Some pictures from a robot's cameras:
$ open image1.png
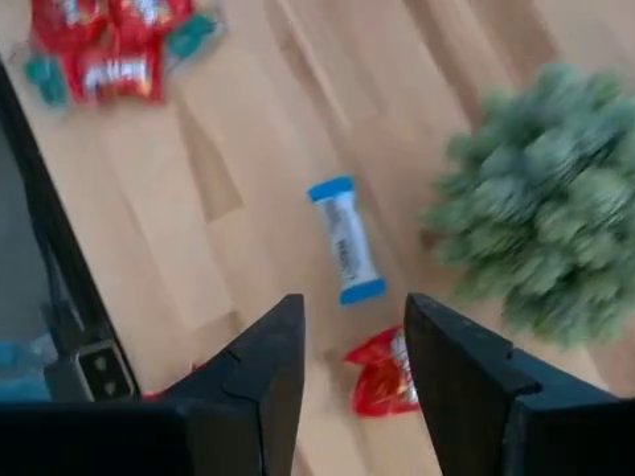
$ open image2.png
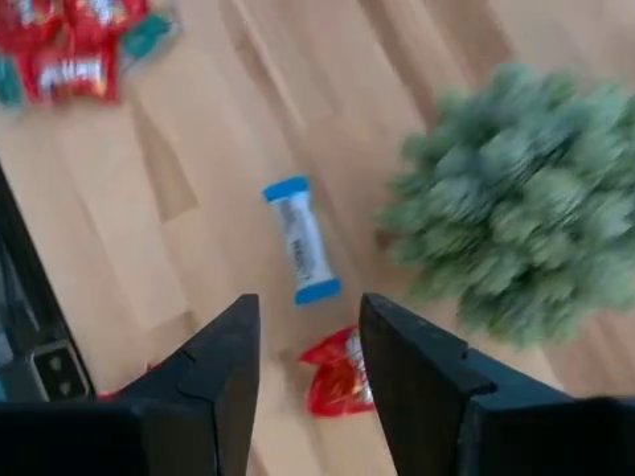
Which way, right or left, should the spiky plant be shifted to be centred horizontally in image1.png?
left
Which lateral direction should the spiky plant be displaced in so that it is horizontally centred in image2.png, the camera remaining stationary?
left
